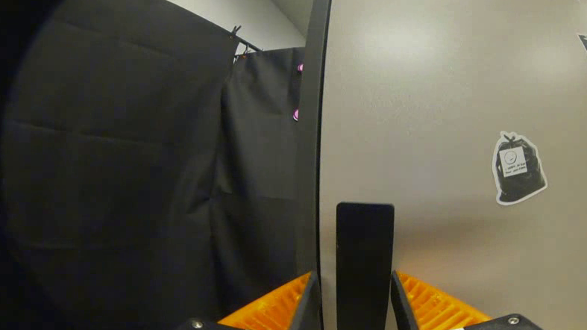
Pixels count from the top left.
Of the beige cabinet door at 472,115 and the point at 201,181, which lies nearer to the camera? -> beige cabinet door at 472,115
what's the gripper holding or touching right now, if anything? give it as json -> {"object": "dark upright rectangular piece", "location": "between the orange fingers", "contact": "unclear"}
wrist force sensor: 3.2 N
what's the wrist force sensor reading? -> the wrist force sensor reads 3.2 N.
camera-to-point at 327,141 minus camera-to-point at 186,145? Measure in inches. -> -33.1
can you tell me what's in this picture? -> a close-up of a smooth greyish-beige panel with a black garbage bag sticker on it, a dark upright piece and orange gripper fingers in front, and black cloth hanging on the left.
